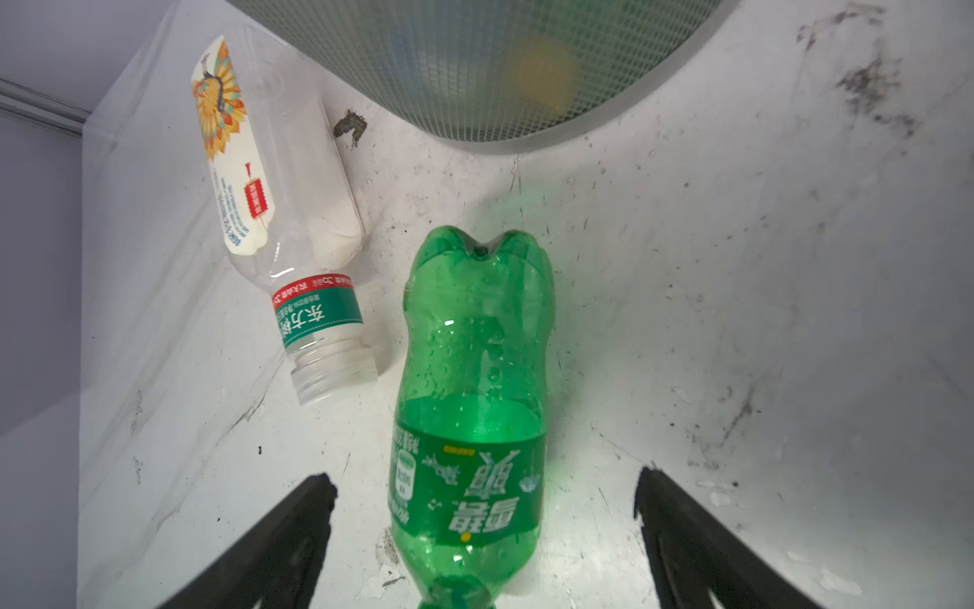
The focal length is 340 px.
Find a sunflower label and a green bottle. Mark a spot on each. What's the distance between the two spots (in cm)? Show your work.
Sunflower label: pixel (233, 160), depth ≈ 17.6 cm
Green bottle: pixel (473, 369), depth ≈ 11.5 cm
Offset across the image ≈ 15.4 cm
Depth offset = 17.6 - 11.5 = 6.1 cm
Distance = √(offset across the image² + depth offset²) = √(15.4² + 6.1²) = 16.6 cm
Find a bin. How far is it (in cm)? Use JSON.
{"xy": [473, 68], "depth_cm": 11.1}
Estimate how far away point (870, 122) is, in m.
0.114
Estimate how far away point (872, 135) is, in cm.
11.3
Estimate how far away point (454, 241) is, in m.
0.127
